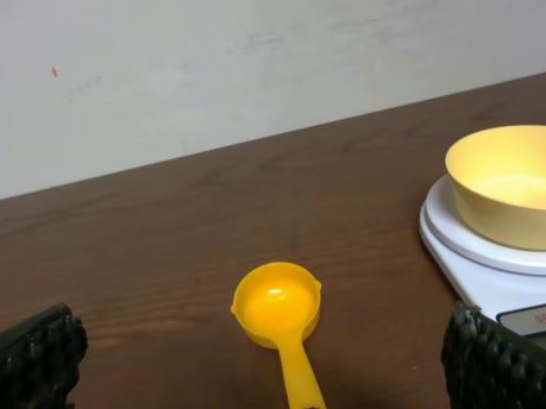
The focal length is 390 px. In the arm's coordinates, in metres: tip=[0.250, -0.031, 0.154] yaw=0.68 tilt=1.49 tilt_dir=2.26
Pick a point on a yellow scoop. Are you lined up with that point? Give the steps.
Yellow scoop: pixel (278, 304)
Where the gripper would land if it went straight down: below the image
Error right in the image ≈ -0.018 m
Error up in the image ≈ 0.153 m
Image right, in the arm's axes = (cos(yaw), sin(yaw)) = (cos(0.68), sin(0.68)) = (0.778, 0.629)
Image up, in the arm's axes = (-sin(yaw), cos(yaw)) = (-0.629, 0.778)
Move = error right * image right + error up * image up = -0.018 * (0.778, 0.629) + 0.153 * (-0.629, 0.778) = (-0.110, 0.108) m
Goal = tip + move = (0.250, -0.031) + (-0.110, 0.108) = (0.140, 0.077) m
Length of the move = sqrt((-0.110)^2 + 0.108^2) = 0.154 m
Lined up (within 0.02 m)? 0.154 >= 0.02, so no
